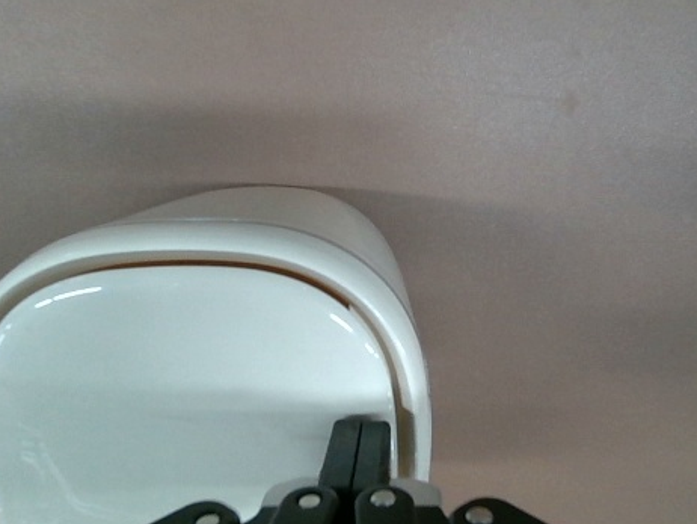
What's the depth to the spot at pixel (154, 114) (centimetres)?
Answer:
28.0 cm
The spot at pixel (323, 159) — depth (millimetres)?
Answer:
281 mm
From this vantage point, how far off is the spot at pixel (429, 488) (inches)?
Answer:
5.1 in
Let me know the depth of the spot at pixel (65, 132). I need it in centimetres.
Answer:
28.4 cm
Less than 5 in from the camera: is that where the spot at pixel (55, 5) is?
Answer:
no
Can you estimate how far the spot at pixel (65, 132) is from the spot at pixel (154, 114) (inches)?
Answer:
1.7 in
